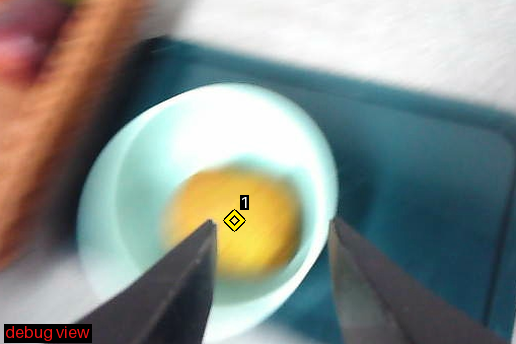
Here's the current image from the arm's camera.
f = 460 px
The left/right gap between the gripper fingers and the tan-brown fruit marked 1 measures 0.7 inches left.
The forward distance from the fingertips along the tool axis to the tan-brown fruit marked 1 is 3.6 inches.
